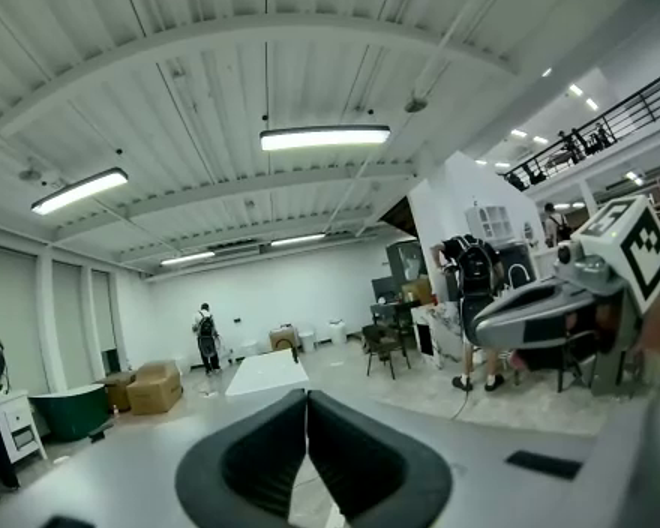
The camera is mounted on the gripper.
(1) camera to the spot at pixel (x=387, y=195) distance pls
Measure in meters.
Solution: It's 4.21 metres away.
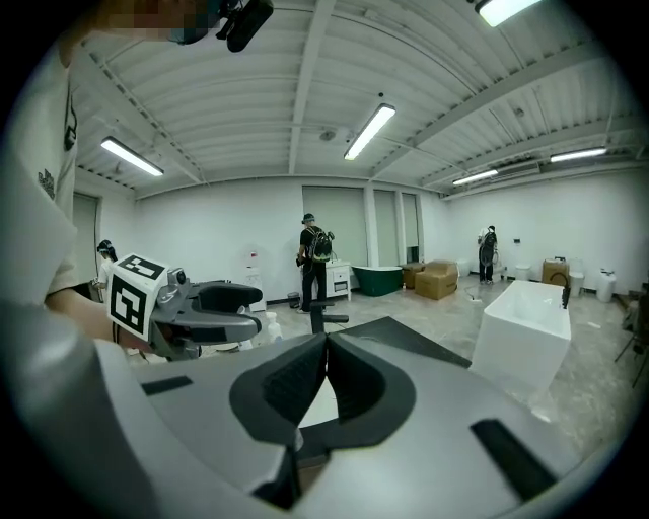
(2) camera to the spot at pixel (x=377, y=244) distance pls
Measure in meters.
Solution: It's 3.88 metres away.
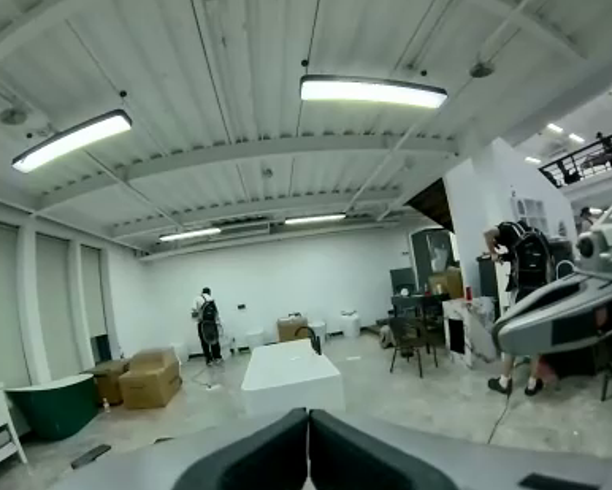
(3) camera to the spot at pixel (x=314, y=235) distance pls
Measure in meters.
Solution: It's 5.37 metres away.
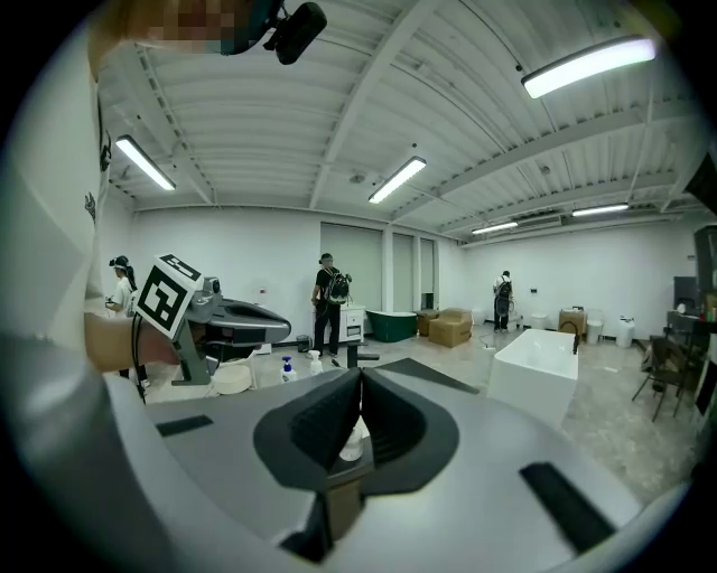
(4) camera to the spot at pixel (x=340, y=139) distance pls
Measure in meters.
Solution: It's 1.46 metres away.
